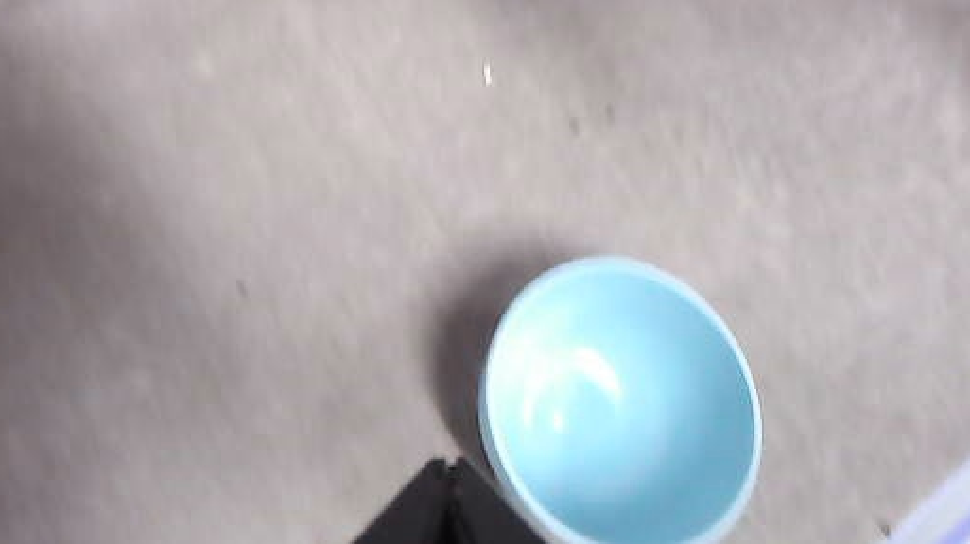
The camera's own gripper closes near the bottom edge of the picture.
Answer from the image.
the blue bowl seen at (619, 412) approach depth from the jaw tips:
24.6 centimetres.
the blue bowl side relative to gripper (left/right):
Right.
